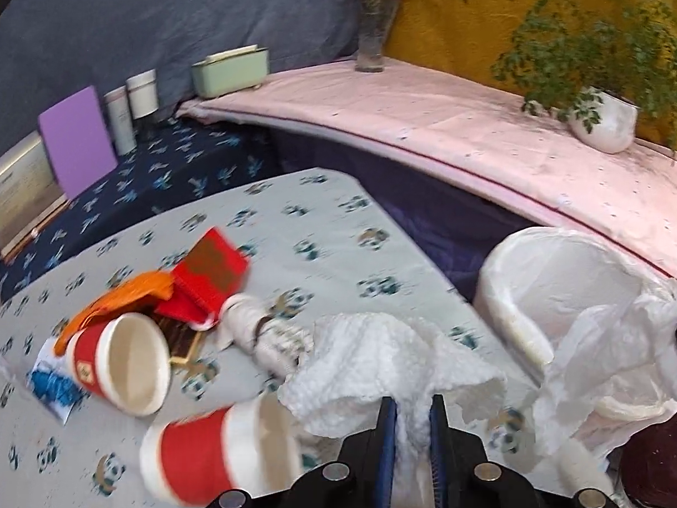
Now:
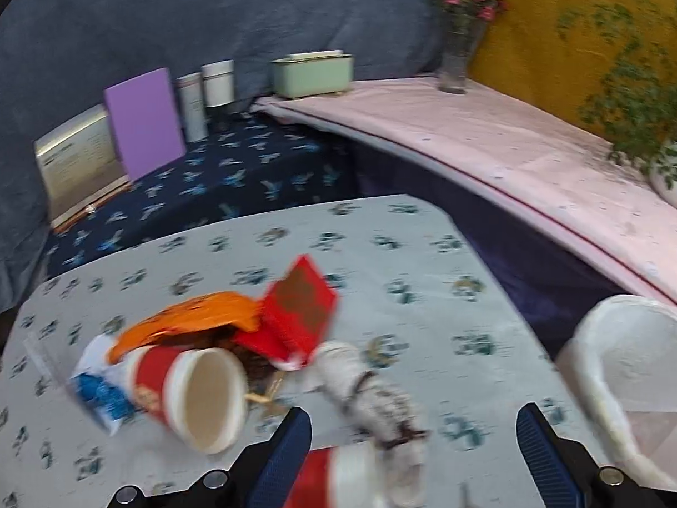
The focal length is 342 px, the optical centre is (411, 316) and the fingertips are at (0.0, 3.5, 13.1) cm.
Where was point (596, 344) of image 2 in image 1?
[506, 272]
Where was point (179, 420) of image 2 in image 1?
[111, 386]
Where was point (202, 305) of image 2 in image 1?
[126, 285]
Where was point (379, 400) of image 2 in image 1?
[276, 339]
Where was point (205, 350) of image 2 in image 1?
[123, 317]
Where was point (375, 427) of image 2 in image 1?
[280, 369]
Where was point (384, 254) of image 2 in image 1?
[293, 221]
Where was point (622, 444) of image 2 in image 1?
[541, 362]
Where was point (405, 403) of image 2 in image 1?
[301, 339]
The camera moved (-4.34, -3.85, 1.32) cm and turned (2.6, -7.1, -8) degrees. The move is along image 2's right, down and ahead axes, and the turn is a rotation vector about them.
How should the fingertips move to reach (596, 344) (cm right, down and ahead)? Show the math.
Match in image 1: (506, 272)
Lens distortion: too large to triangulate
Depth ~ 28.6 cm
Right of the camera ~ 17.3 cm
Down from the camera ~ 2.6 cm
From the fingertips = (right, down, depth) - fingertips = (17.3, 2.6, 28.6) - (0.0, 3.5, 13.1) = (17.3, -0.9, 15.5) cm
Between the fingers? no
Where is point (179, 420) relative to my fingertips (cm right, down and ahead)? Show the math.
Match in image 1: (111, 386)
Lens distortion: too large to triangulate
Depth ~ 16.3 cm
Right of the camera ~ -13.9 cm
Down from the camera ~ 6.2 cm
From the fingertips = (right, down, depth) - fingertips = (-13.9, 6.2, 16.3) - (0.0, 3.5, 13.1) = (-13.9, 2.7, 3.2) cm
Between the fingers? no
